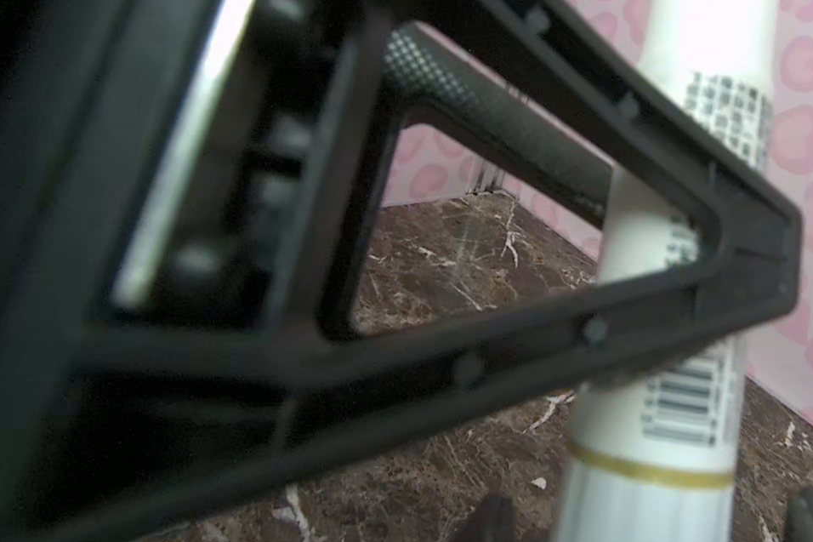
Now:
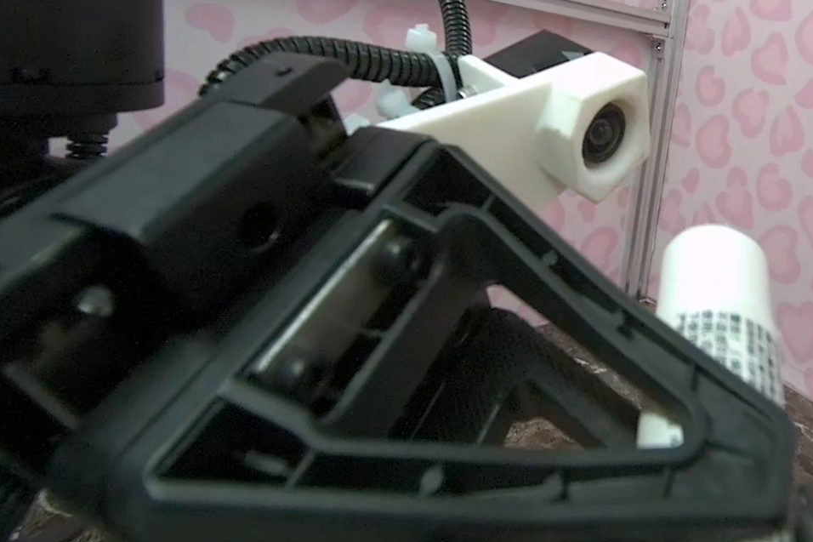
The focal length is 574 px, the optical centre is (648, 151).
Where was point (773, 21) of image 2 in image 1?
out of view
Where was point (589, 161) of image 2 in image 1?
moved
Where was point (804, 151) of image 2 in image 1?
hidden
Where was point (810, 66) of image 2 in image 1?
out of view
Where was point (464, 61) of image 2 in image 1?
moved
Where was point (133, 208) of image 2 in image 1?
moved
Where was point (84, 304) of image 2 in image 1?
moved
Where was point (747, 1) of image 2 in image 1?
out of view
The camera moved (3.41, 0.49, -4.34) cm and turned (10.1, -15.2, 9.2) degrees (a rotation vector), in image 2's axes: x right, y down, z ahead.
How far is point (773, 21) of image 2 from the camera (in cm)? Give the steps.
Match in image 1: out of view, so can't triangulate
Estimated depth ≈ 76.3 cm
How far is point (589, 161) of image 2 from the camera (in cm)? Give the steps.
Match in image 1: it moved, so can't triangulate
Estimated depth ≈ 16.8 cm
